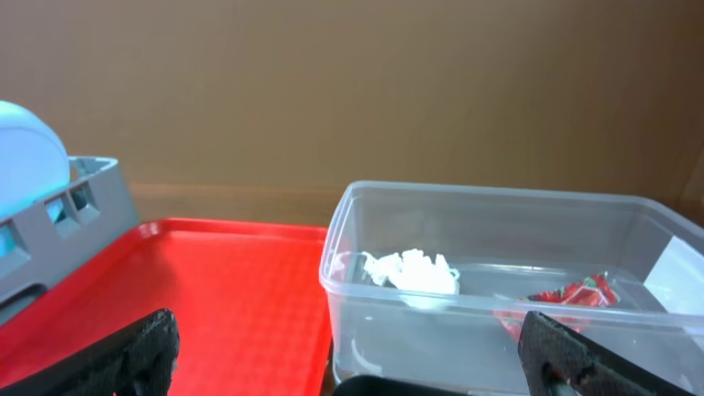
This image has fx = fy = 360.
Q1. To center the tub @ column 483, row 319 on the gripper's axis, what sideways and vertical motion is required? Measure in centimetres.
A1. right: 8.5 cm; down: 9.5 cm

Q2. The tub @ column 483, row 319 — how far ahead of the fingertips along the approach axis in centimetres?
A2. 10.3 cm

